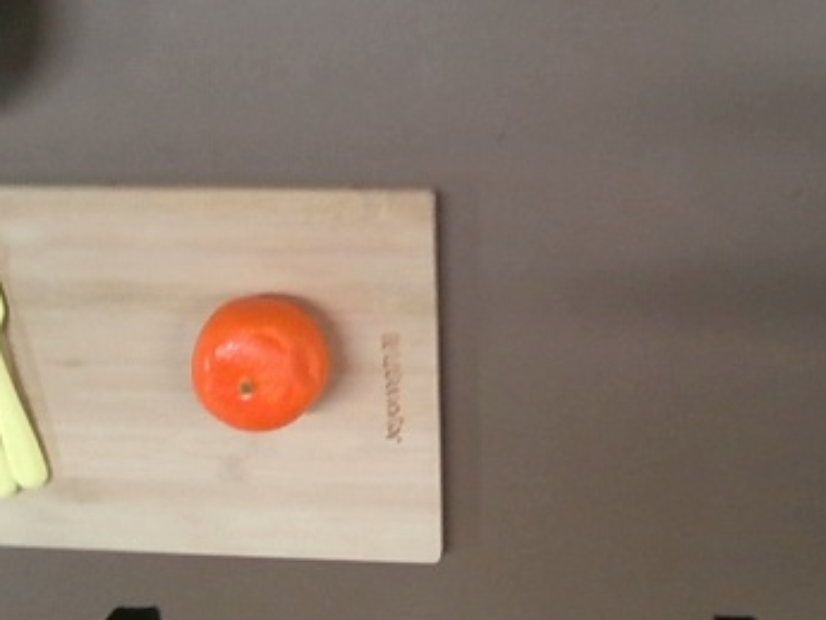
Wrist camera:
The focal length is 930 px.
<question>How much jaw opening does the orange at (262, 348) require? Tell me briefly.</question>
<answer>Probably around 7.3 centimetres.</answer>
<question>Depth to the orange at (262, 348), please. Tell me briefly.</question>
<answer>Looks like 49.6 centimetres.</answer>
